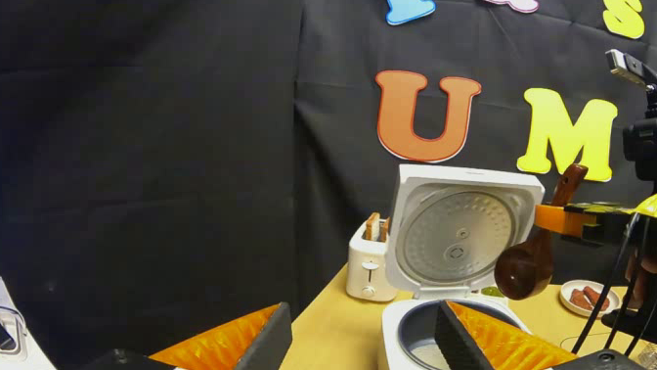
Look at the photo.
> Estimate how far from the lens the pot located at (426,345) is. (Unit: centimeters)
48.4 cm
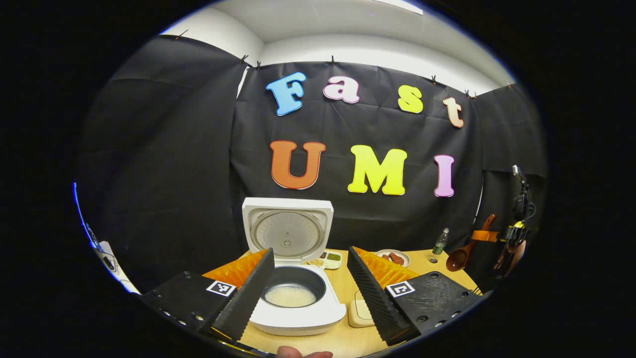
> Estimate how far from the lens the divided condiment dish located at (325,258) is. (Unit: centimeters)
72.0 cm
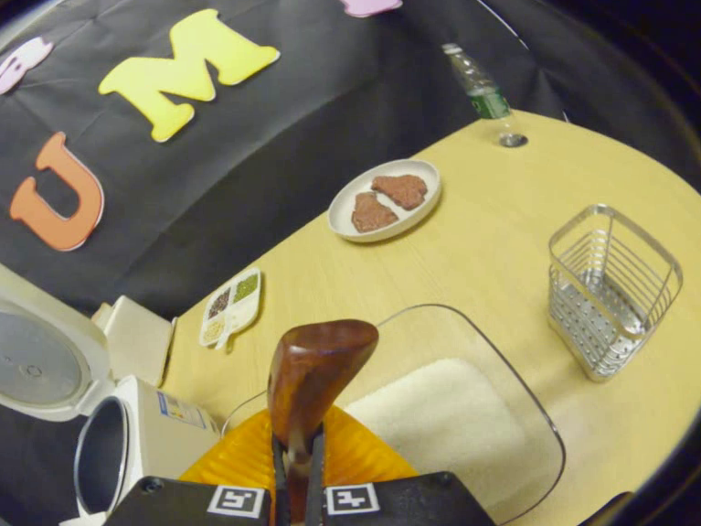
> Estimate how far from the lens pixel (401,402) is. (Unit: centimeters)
23.8 cm
